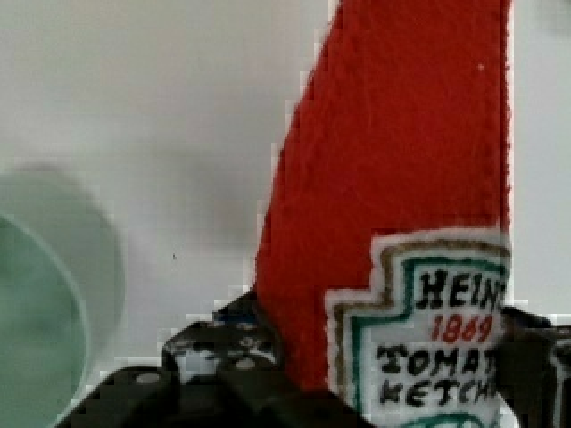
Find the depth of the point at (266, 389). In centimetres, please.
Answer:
9.8
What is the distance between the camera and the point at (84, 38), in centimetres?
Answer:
28.3
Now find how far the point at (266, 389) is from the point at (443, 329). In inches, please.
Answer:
2.3
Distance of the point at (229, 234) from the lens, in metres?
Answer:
0.282
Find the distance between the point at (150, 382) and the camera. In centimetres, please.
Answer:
10.1
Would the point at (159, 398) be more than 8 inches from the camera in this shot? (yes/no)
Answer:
no
